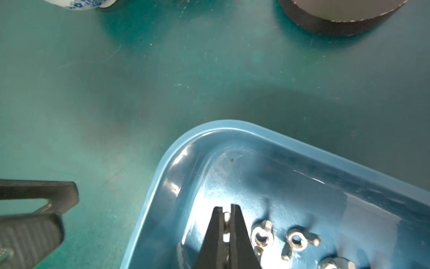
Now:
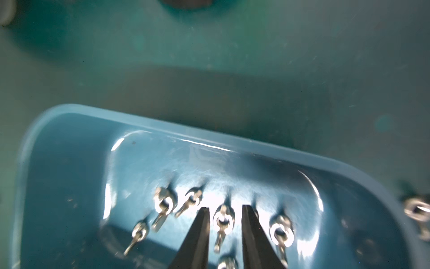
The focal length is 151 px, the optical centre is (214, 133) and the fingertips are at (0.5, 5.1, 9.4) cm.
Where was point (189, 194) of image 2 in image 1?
[294, 234]
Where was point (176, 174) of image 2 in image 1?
[279, 206]
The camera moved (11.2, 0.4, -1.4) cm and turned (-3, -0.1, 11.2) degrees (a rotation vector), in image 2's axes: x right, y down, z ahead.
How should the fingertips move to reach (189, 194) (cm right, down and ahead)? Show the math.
Same point in image 1: (294, 234)
Lens distortion: small
Corrected for the turn = (294, 234) rotated by (3, 0.1, -11.2) degrees = (309, 206)
Disparity in x = 309 - 189 = 120 px
Pixels from centre = 309 - 214 = 95 px
Depth = (focal length * move right - pixels from centre * move ahead) / disparity = (151 * 11.2 - 95 * (-1.4)) / 120 = (1691.2 - (-133)) / 120 = 1824.2 / 120 = 15.2 cm
Right of the camera ~ -2.6 cm
Down from the camera ~ 5.7 cm
Offset = (right, down, depth) - fingertips = (-2.6, 5.7, 15.2) - (0.5, 5.1, 9.4) = (-3.1, 0.6, 5.8) cm
If I closed now, would that point be between the fingertips? no
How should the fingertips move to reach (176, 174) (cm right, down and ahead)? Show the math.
Same point in image 1: (279, 206)
Lens distortion: small
Corrected for the turn = (279, 206) rotated by (3, 0.1, -11.2) degrees = (290, 183)
Disparity in x = 290 - 176 = 114 px
Pixels from centre = 290 - 214 = 76 px
Depth = (focal length * move right - pixels from centre * move ahead) / disparity = (151 * 11.2 - 76 * (-1.4)) / 114 = (1691.2 - (-106.4)) / 114 = 1797.6 / 114 = 15.8 cm
Right of the camera ~ -4.0 cm
Down from the camera ~ 4.0 cm
Offset = (right, down, depth) - fingertips = (-4.0, 4.0, 15.8) - (0.5, 5.1, 9.4) = (-4.5, -1.1, 6.4) cm
If I closed now, would that point be between the fingertips? no
